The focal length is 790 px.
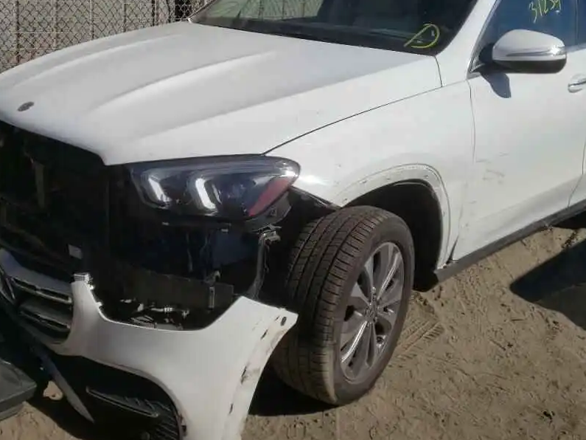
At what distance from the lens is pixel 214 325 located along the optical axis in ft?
8.37

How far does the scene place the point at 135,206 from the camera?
8.34 feet

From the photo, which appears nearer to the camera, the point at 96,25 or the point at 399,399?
the point at 399,399

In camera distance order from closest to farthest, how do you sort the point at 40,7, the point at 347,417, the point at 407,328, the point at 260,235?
the point at 260,235 < the point at 347,417 < the point at 407,328 < the point at 40,7

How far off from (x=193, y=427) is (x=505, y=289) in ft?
7.98

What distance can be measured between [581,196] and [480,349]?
1.26 meters

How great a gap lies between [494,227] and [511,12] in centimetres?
102

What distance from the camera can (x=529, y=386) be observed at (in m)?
3.59

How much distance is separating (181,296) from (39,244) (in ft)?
2.15

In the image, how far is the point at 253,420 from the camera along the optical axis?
3160 millimetres

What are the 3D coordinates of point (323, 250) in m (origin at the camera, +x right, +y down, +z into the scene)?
(0.11, 0.11, 2.84)

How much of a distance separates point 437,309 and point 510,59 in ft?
4.58

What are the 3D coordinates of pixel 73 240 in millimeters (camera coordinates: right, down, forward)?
(-761, 70, 2702)

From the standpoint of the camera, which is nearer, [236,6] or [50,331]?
[50,331]

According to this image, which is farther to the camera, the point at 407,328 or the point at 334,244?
the point at 407,328

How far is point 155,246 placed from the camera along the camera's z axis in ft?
8.47

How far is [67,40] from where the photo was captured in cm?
618

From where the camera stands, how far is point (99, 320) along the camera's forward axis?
261cm

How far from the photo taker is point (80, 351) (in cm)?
274

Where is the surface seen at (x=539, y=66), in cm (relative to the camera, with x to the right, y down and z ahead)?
(107, -66, 346)

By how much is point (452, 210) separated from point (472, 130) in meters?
0.35

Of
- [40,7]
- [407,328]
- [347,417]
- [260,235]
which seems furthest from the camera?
[40,7]

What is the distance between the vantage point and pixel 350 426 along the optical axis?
3.18m
